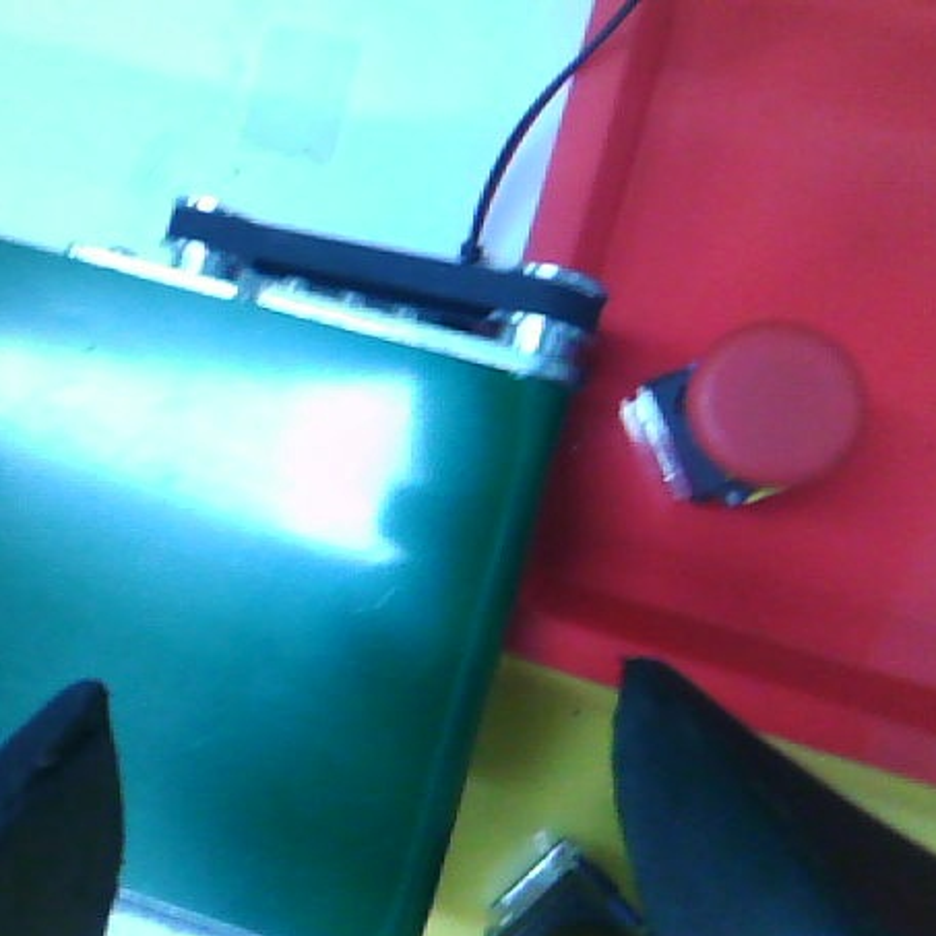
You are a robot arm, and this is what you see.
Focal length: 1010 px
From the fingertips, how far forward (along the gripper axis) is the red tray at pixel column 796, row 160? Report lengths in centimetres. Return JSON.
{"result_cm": 22.1}

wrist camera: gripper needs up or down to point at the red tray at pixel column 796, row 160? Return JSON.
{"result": "up"}

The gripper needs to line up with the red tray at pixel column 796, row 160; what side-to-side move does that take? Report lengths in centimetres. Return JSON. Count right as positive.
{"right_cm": 12.7}

